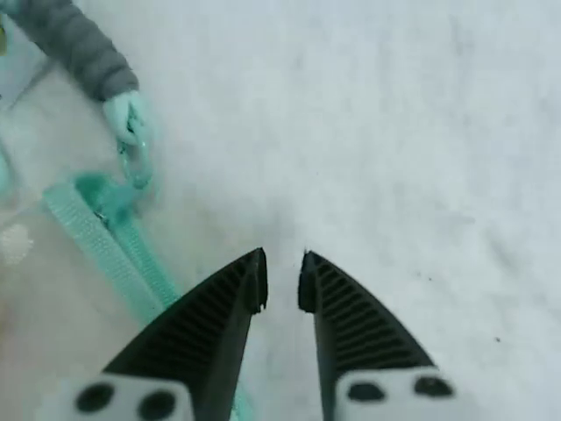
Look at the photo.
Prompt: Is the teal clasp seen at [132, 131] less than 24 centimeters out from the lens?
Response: Yes

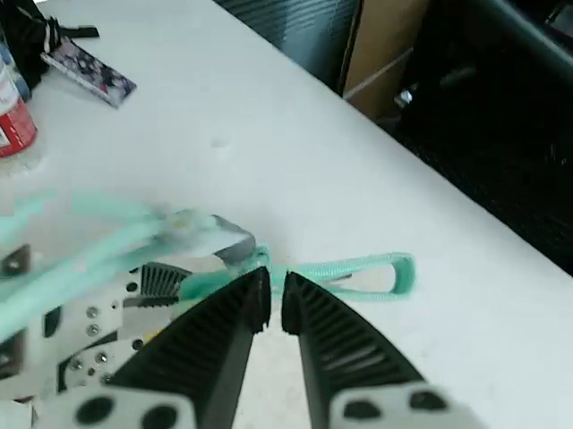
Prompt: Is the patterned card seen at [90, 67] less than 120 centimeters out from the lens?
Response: Yes

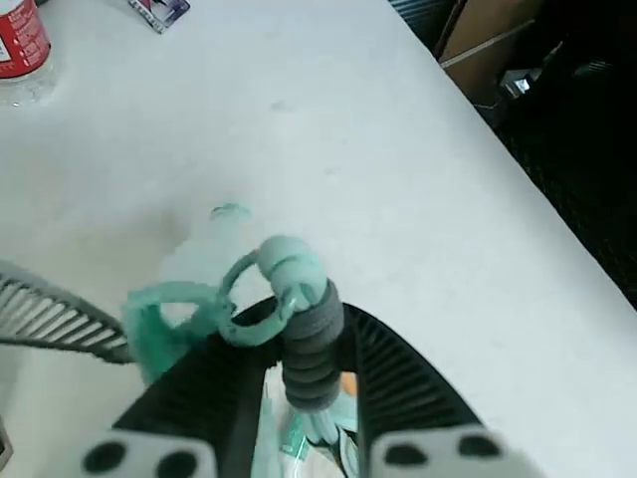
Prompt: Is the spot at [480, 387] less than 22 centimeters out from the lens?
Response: No

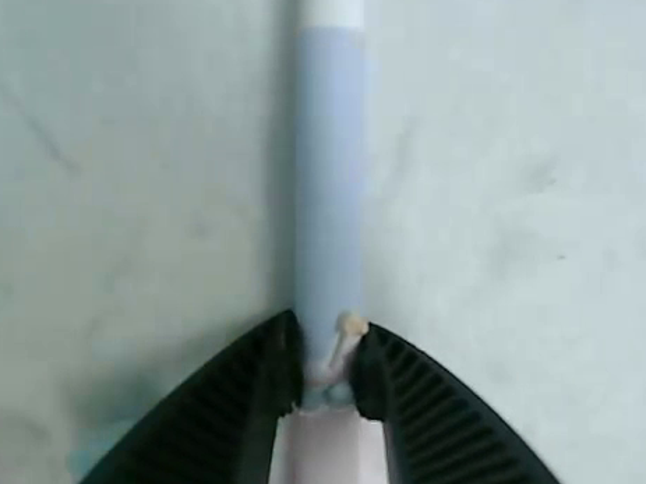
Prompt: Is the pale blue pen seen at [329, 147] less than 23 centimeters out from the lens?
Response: Yes

